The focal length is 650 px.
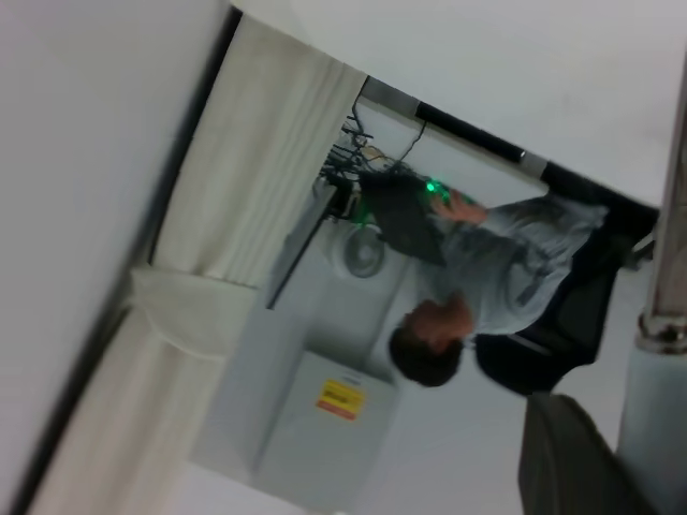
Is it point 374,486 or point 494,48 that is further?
point 374,486

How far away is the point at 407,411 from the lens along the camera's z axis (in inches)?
138.50

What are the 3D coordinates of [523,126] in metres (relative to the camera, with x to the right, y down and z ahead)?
(0.211, -0.157, 0.748)

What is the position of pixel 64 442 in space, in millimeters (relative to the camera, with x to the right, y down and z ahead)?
(-374, 246, 902)

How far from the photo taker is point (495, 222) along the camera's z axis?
7.064 feet

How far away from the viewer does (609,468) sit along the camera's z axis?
0.096 metres

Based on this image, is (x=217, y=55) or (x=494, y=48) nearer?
(x=494, y=48)

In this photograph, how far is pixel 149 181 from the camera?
85.4 cm

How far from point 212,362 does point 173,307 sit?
4.04 inches

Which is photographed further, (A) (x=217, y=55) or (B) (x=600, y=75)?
(A) (x=217, y=55)

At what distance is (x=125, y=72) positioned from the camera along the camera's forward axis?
0.635m

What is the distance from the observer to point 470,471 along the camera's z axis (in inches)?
138.43

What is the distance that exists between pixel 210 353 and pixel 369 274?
2587 millimetres

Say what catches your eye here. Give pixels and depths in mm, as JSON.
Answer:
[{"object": "spoon", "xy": [657, 418], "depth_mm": 113}]

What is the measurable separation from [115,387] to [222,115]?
0.402m

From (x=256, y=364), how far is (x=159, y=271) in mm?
2708

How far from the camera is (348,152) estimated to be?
2.138 metres

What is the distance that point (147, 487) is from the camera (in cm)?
95.4
